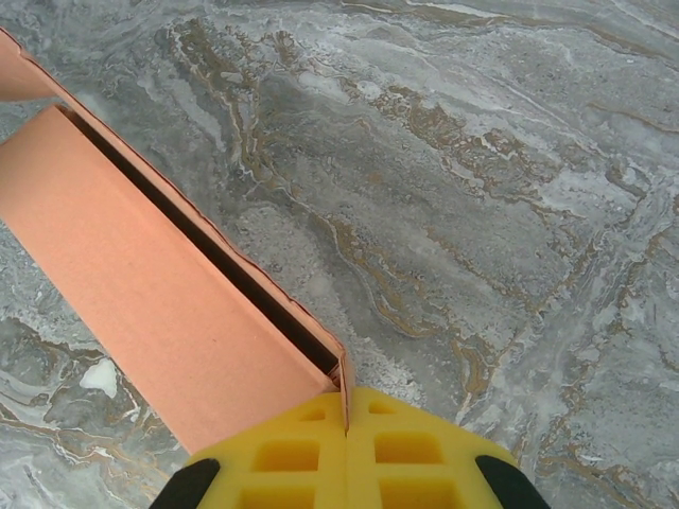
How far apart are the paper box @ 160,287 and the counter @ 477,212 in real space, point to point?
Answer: I'd say 18.4 centimetres.
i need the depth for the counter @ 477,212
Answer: The camera is 24.3 centimetres from the counter @ 477,212.
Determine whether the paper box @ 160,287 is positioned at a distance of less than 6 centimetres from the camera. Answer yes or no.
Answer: no
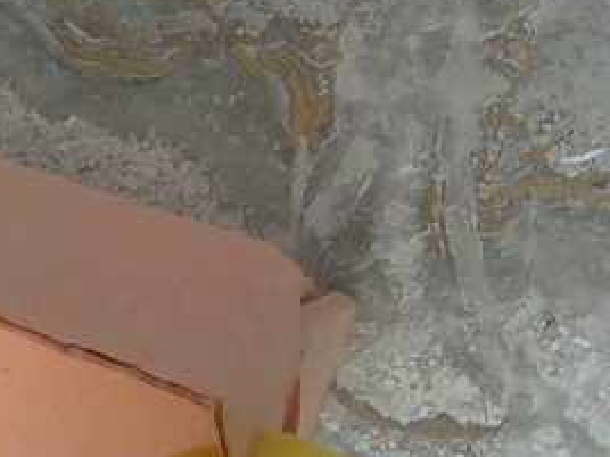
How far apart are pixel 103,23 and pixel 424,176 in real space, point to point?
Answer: I'd say 8.8 centimetres.
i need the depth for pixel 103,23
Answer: The camera is 21.9 centimetres from pixel 103,23.
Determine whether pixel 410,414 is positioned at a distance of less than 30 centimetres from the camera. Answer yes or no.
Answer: yes
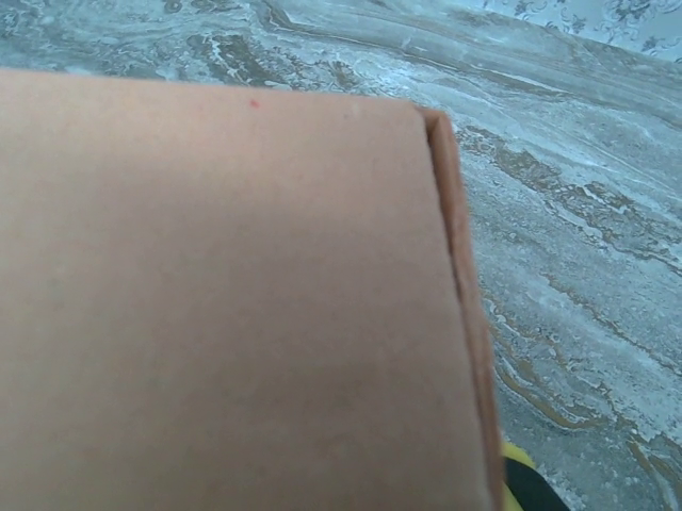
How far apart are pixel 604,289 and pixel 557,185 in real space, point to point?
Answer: I'd say 6.3 centimetres.
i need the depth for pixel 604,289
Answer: The camera is 17.0 centimetres from pixel 604,289.
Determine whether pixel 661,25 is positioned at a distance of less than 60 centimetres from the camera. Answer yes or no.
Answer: yes
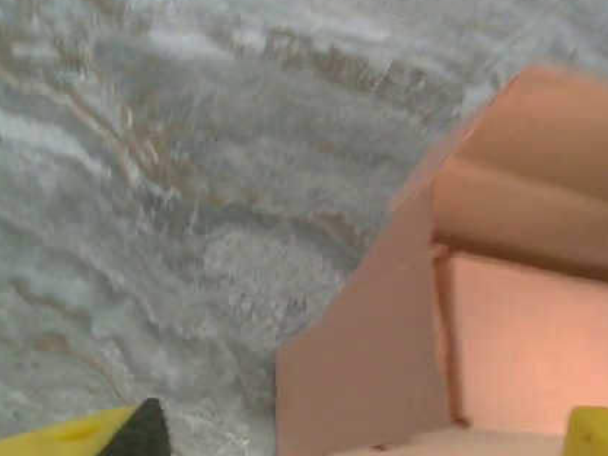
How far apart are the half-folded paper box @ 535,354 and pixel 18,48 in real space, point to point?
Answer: I'd say 21.4 centimetres.
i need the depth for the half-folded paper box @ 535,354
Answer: The camera is 12.8 centimetres from the half-folded paper box @ 535,354.
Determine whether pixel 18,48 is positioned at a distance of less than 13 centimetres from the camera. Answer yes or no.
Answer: no
